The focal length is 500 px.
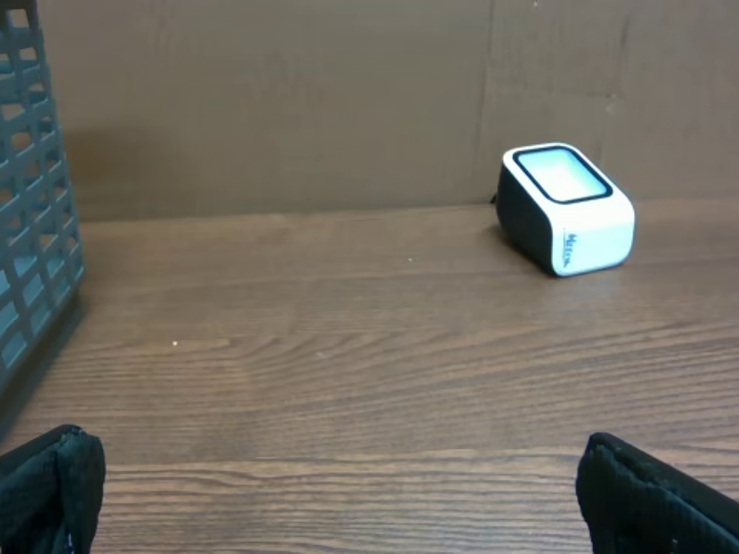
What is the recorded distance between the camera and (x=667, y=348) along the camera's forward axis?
0.386m

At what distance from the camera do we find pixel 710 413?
0.330 metres

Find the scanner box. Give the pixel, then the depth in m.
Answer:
(565, 208), 0.457 m

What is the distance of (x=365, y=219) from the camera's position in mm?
595

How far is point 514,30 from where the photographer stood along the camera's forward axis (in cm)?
53.7

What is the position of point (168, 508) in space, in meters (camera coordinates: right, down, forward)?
(-0.111, 0.128, 0.268)

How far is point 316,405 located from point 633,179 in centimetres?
50.4

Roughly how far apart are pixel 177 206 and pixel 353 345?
1.183 feet

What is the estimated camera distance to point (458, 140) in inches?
23.42

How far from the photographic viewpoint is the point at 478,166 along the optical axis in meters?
0.612

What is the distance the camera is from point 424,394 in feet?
1.130

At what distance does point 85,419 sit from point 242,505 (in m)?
0.135

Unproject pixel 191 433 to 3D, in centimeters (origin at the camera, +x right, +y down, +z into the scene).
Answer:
(-11.4, 10.0, 31.3)

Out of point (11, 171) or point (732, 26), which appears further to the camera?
point (732, 26)

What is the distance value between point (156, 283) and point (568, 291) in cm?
38.4

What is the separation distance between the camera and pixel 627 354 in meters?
0.379

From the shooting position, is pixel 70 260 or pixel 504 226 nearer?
pixel 70 260

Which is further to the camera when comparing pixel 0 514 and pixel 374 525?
pixel 374 525
